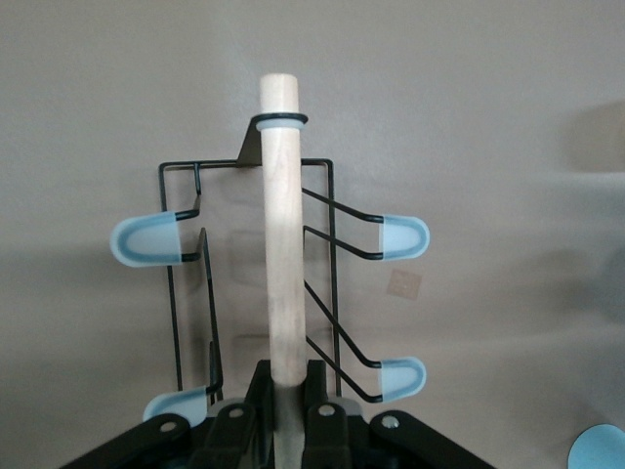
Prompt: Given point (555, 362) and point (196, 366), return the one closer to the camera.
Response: Point (196, 366).

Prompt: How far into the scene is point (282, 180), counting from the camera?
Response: 13.2 centimeters.

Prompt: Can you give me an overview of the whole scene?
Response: A wooden rod stands upright in the middle of the view, with its lower end between the black jaws of a gripper. Around it is a black wire frame with bent prongs that end in translucent light blue tips. The background is a plain grey surface with soft shadows, and part of a blue rounded object shows at the lower right.

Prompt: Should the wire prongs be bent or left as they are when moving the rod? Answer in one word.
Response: Unbent

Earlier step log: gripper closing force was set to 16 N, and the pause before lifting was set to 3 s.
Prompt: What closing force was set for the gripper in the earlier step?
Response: 16 N

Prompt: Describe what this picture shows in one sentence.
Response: A black gripper at the bottom of the view is closed around a pale wooden rod, in front of a black wire frame with light blue tips on a plain grey surface.

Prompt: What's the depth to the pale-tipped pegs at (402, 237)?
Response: 15.9 centimeters.

